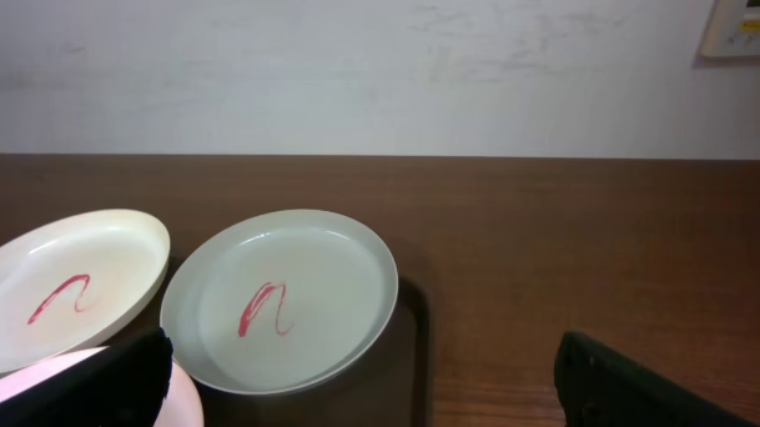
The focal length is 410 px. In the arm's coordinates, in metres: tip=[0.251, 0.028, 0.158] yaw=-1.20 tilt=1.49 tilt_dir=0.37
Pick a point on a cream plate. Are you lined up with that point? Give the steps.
Cream plate: pixel (66, 289)
Spot straight below the gripper: below the image
Offset right in the image ≈ -0.290 m
Offset up in the image ≈ 0.225 m
Image right, in the arm's axes = (cos(yaw), sin(yaw)) = (cos(-1.20), sin(-1.20)) = (0.362, -0.932)
Image up, in the arm's axes = (-sin(yaw), cos(yaw)) = (0.932, 0.362)
Move = offset right × image right + offset up × image up = -0.290 × (0.362, -0.932) + 0.225 × (0.932, 0.362) = (0.105, 0.352) m
Target = tip + move = (0.251, 0.028) + (0.105, 0.352) = (0.356, 0.380) m
Length of the move = √(0.105² + 0.352²) = 0.367 m
Lined up (within 0.02 m)? 0.367 ≥ 0.02, so no
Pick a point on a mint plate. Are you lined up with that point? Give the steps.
Mint plate: pixel (281, 299)
Spot straight below the gripper: below the image
Offset right in the image ≈ -0.081 m
Offset up in the image ≈ 0.205 m
Image right, in the arm's axes = (cos(yaw), sin(yaw)) = (cos(-1.20), sin(-1.20)) = (0.362, -0.932)
Image up, in the arm's axes = (-sin(yaw), cos(yaw)) = (0.932, 0.362)
Move = offset right × image right + offset up × image up = -0.081 × (0.362, -0.932) + 0.205 × (0.932, 0.362) = (0.162, 0.150) m
Target = tip + move = (0.251, 0.028) + (0.162, 0.150) = (0.413, 0.178) m
Length of the move = √(0.162² + 0.150²) = 0.221 m
Lined up (within 0.02 m)? 0.221 ≥ 0.02, so no
